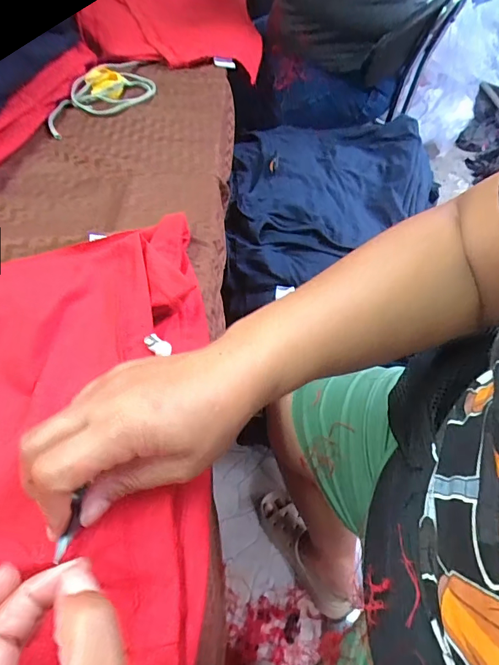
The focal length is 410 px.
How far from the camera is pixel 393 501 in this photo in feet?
1.011

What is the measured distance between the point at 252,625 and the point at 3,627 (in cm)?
76.3

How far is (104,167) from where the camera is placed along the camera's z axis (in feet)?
1.591

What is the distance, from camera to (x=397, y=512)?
29.3 cm

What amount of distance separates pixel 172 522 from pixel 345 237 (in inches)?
21.68

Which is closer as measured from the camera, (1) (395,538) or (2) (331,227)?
(1) (395,538)

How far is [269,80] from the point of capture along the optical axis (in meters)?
0.853

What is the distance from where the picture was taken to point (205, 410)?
0.683 ft

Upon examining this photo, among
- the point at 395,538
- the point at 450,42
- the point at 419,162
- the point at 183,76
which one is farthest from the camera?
the point at 450,42

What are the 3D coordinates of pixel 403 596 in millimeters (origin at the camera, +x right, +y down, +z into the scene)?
(96, 165, 258)

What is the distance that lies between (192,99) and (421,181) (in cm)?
50.1

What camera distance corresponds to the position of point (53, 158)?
0.500 m

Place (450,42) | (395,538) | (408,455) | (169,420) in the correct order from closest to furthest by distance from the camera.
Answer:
1. (169,420)
2. (395,538)
3. (408,455)
4. (450,42)

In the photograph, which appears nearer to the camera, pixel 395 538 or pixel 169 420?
pixel 169 420

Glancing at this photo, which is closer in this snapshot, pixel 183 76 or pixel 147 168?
pixel 147 168

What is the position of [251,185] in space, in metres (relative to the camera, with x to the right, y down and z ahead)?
(0.004, -0.245, 0.689)

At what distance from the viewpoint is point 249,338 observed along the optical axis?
9.46 inches

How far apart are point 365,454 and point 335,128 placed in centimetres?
77.0

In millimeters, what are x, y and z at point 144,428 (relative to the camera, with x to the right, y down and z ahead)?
(-49, 45, 191)

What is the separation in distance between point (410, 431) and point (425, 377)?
49mm

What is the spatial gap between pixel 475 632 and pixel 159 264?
291 millimetres

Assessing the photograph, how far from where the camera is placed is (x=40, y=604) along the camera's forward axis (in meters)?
0.162

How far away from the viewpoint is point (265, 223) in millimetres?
633
